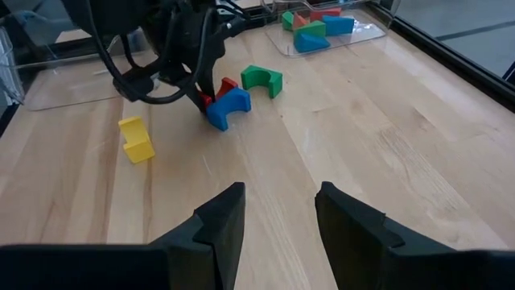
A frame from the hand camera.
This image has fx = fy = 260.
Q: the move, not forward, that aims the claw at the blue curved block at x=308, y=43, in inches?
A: Right 3.2 in, up 2.5 in.
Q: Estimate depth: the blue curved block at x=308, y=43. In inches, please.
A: Approximately 19.3 in.
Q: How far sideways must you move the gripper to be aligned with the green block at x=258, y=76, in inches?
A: Left 0.5 in.
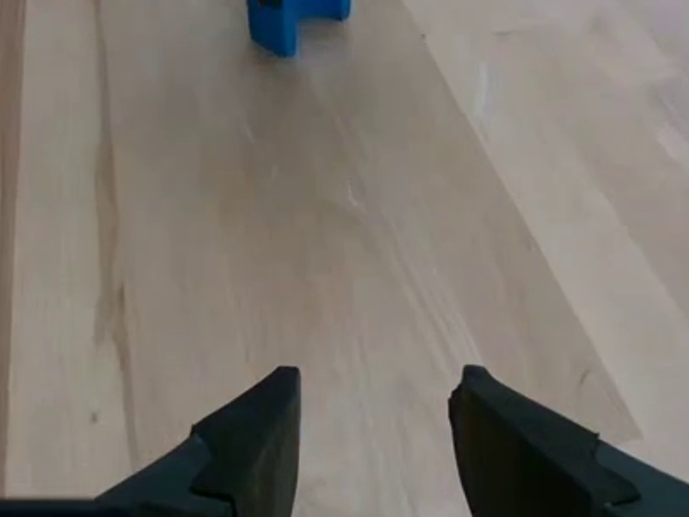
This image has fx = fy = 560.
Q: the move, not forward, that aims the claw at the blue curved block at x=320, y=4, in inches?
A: Left 0.7 in, up 3.9 in.
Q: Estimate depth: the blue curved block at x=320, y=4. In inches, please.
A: Approximately 13.3 in.
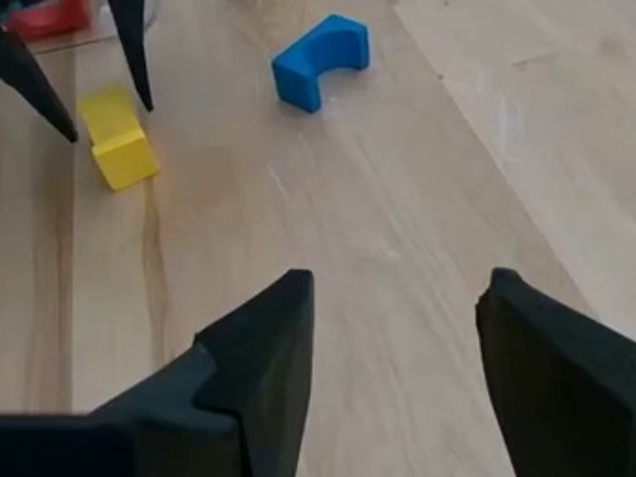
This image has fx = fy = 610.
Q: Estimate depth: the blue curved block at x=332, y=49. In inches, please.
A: Approximately 15.5 in.
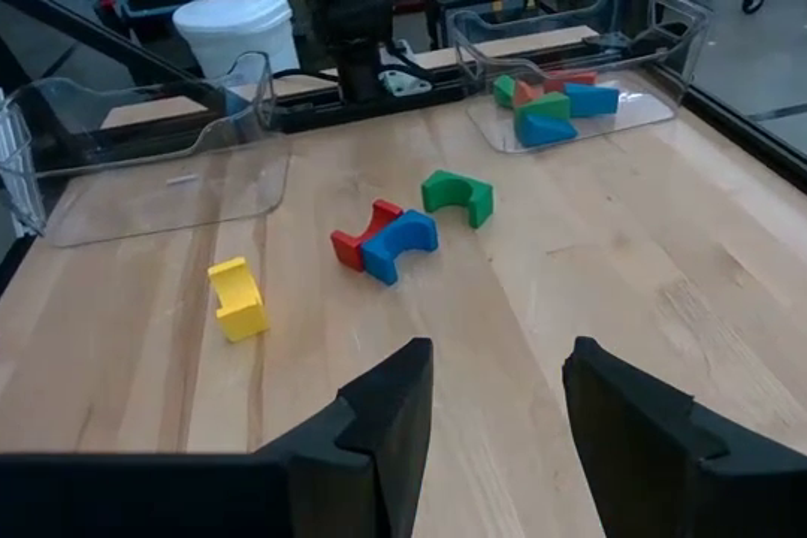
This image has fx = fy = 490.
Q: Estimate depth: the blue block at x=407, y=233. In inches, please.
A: Approximately 16.2 in.
